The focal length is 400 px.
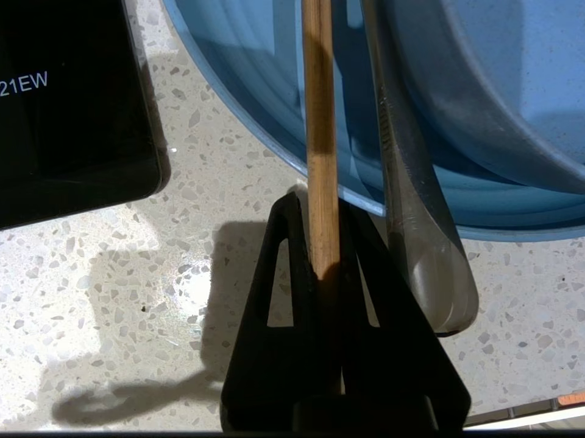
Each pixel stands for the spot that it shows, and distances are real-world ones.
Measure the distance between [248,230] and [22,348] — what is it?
93mm

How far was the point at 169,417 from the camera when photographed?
0.14 m

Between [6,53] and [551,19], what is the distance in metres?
0.18

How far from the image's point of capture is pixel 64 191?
131 millimetres

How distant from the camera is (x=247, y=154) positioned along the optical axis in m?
0.14

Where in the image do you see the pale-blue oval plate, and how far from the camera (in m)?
(270, 92), 0.125 m

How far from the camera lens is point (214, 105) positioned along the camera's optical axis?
0.14m

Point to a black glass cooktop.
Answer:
[14, 121]

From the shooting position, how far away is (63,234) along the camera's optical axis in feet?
0.45

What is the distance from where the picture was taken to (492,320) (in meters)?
0.14

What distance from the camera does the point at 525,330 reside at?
0.460 ft

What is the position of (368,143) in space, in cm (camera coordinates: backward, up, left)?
(-12.6, 2.4, -2.4)

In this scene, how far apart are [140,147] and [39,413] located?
0.10m

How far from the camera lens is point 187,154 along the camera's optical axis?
0.14 m

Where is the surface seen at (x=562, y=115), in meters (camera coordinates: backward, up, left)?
(-0.133, 0.035, -0.090)

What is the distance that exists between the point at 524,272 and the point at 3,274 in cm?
18.6
